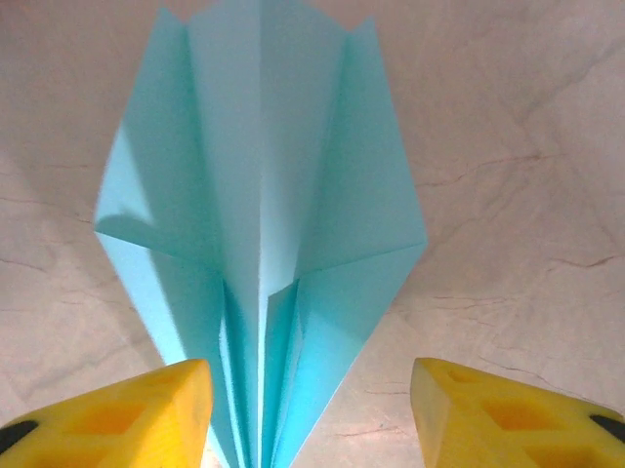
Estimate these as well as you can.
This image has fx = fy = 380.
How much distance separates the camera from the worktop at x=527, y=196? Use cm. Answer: roughly 16.4 cm
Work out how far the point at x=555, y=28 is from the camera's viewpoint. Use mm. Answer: roughly 166 mm
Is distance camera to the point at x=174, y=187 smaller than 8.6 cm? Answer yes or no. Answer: no
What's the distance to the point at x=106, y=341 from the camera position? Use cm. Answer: roughly 15.4 cm
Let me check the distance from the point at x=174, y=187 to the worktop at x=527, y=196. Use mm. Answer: roughly 145 mm
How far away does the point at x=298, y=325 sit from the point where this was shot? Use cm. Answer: roughly 14.4 cm
